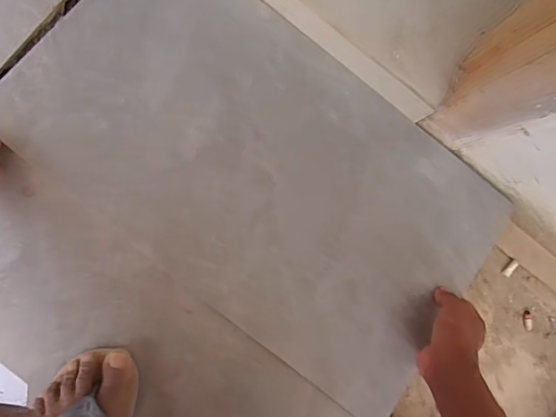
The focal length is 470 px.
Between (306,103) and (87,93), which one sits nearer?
(87,93)

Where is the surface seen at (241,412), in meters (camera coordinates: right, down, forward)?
(-0.044, 0.236, 0.553)

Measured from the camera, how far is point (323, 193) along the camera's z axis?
0.590 metres

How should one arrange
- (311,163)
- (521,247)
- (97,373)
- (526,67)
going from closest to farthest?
(526,67)
(97,373)
(311,163)
(521,247)

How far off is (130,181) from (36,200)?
0.110 meters

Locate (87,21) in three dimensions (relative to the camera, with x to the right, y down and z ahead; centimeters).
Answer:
(-23.3, -22.9, 56.0)

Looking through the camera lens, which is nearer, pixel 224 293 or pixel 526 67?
pixel 526 67

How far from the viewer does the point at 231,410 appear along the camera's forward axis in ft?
1.809

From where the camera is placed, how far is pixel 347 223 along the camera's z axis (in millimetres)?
594

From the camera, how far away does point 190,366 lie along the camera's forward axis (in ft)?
1.794

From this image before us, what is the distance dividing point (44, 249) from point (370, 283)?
391mm

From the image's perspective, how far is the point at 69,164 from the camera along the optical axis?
534mm

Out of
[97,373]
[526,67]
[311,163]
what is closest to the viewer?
[526,67]

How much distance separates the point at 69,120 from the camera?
538 millimetres

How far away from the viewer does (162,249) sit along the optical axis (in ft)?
1.799

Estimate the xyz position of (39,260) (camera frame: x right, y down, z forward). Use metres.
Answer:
(-0.277, 0.060, 0.531)

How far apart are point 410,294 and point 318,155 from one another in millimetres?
209

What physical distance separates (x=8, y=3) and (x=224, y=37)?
0.256 m

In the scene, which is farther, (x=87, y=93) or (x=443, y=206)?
(x=443, y=206)

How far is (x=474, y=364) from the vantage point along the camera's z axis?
510 mm

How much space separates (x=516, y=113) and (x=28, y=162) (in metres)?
0.536

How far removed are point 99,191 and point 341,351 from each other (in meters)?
0.343

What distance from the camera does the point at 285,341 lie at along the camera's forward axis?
558 mm
